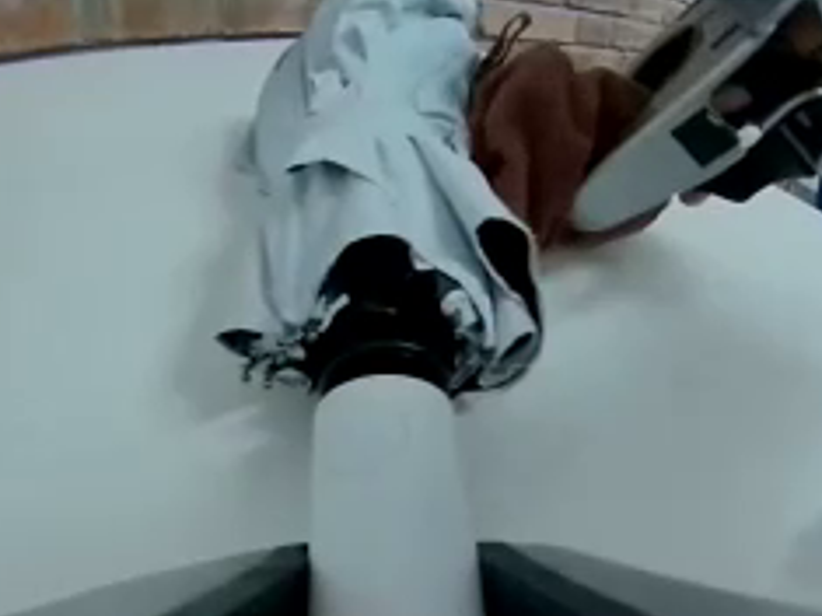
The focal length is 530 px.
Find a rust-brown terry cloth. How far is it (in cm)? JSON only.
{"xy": [543, 117], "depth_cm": 19.9}
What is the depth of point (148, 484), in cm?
13.2
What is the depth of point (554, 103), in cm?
19.8
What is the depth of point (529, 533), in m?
0.139
